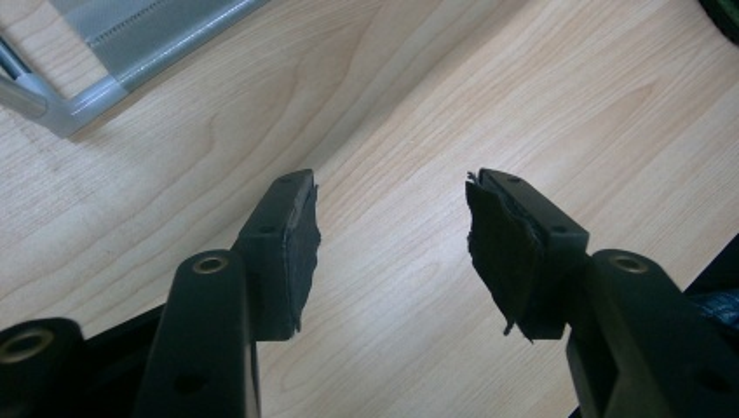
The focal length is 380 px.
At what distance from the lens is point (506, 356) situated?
0.715 ft

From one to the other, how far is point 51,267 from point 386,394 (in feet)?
0.566

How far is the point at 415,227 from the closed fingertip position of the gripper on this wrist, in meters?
0.099

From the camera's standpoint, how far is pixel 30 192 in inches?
6.69

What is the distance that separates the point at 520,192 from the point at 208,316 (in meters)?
0.077

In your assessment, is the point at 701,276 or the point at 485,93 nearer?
the point at 485,93

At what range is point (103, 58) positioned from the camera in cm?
17.7

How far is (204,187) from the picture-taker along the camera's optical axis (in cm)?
18.6

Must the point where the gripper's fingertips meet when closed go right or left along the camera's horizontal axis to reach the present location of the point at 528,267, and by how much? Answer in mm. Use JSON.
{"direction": "right", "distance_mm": 25}

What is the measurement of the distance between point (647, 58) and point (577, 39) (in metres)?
0.055

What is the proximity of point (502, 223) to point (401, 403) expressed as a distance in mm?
149

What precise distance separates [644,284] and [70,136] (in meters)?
0.221

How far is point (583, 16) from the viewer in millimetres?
240

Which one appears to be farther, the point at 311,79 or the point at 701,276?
the point at 701,276

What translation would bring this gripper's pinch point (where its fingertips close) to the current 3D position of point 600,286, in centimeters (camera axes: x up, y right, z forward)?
(-1.2, 3.2, -4.3)

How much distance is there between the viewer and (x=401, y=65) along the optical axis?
0.694 ft

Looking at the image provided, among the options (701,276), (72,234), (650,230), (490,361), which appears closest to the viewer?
(72,234)

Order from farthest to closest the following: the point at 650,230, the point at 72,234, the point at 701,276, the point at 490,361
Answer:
the point at 701,276 > the point at 650,230 > the point at 490,361 > the point at 72,234

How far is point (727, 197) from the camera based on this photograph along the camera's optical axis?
0.260 metres

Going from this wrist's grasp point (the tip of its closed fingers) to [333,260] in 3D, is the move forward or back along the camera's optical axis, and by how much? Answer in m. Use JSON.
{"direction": "forward", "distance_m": 0.087}

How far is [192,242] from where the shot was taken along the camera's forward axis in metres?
0.184

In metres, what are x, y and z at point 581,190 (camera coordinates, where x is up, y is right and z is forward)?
(0.012, 0.132, 0.234)

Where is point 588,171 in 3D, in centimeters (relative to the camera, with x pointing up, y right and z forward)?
(2.4, 13.7, 23.6)

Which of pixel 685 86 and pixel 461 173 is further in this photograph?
pixel 685 86

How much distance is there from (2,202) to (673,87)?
0.388 metres

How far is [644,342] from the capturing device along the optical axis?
5.5 centimetres

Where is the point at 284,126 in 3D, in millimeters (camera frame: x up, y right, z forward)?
(43, -44, 196)
